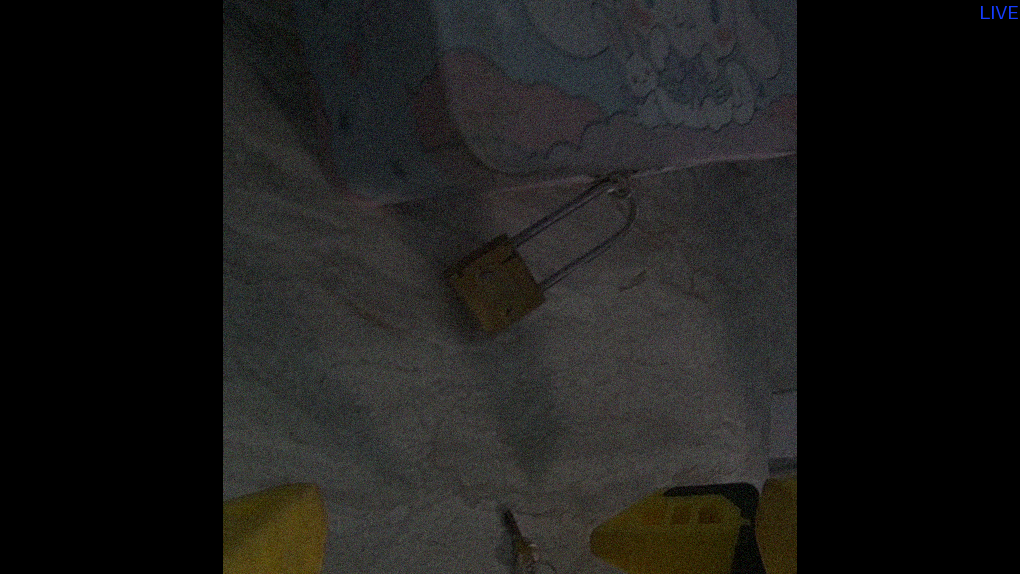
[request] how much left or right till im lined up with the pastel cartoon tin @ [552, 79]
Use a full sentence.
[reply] To be in line with the pastel cartoon tin @ [552, 79], the fingertips should slide 0.1 inches right.
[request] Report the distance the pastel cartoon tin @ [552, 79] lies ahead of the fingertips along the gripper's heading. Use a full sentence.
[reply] In the pointing direction, the distance still to close between the jaws and the pastel cartoon tin @ [552, 79] is 2.3 inches.
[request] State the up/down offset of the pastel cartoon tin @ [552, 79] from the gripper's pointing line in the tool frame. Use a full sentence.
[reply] Viewed through the wrist-mounted camera, the pastel cartoon tin @ [552, 79] is displaced vertically from the gripper's boresight by 2.8 inches up.
